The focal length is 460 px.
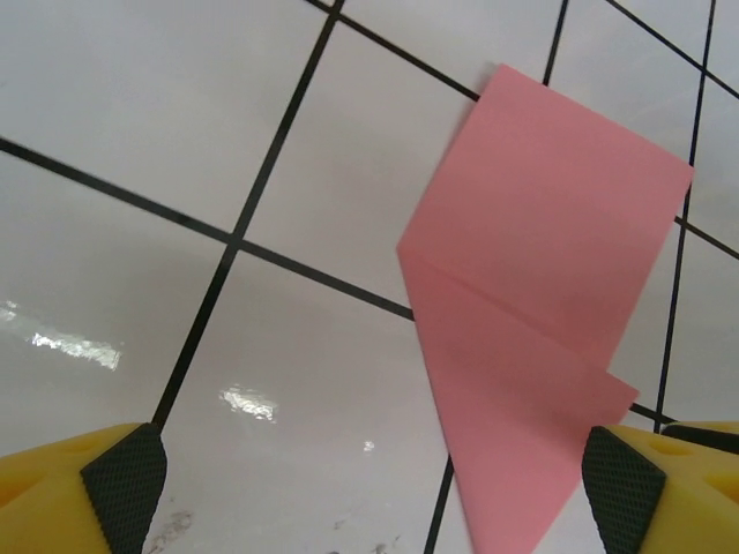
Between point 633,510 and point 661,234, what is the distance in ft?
0.622

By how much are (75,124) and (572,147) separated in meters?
0.200

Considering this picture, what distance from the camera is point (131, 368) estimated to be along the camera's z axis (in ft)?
0.438

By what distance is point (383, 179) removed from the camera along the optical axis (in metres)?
0.173

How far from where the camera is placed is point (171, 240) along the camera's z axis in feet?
0.469

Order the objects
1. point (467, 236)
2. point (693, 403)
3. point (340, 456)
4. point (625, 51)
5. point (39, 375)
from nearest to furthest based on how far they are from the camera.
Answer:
point (39, 375), point (340, 456), point (467, 236), point (693, 403), point (625, 51)

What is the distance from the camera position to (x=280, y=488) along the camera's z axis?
0.143 meters

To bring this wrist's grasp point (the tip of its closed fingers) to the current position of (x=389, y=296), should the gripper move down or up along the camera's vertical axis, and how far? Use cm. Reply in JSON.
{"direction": "up", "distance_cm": 2.8}

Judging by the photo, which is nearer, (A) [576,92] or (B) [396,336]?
(B) [396,336]

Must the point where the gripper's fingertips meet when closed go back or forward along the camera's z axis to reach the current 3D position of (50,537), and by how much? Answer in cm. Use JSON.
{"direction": "back", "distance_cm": 3.1}

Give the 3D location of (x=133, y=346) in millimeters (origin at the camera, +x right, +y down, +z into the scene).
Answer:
(-69, 20, 134)

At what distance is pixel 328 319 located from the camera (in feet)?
0.516

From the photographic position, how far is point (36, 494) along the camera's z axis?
6.4cm

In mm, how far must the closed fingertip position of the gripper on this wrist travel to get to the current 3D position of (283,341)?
65

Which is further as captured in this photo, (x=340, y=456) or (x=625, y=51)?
(x=625, y=51)

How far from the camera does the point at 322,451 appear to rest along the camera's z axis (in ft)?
0.491

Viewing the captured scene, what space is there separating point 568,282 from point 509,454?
0.078 meters

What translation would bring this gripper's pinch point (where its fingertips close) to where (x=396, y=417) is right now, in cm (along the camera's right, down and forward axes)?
(0.9, 1.4, 6.7)

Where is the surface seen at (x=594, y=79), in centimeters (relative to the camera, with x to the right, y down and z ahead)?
(11.3, -10.0, 22.5)

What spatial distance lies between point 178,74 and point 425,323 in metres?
0.122

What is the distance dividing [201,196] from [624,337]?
0.617 ft

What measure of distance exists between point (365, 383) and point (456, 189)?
8.5cm

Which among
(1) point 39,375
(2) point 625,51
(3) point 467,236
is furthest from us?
(2) point 625,51

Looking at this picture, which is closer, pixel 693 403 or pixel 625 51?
pixel 693 403

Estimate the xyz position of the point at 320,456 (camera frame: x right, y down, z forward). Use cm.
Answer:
(-1.5, 5.8, 14.9)

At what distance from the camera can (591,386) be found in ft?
0.637

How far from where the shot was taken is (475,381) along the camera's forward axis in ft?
0.572
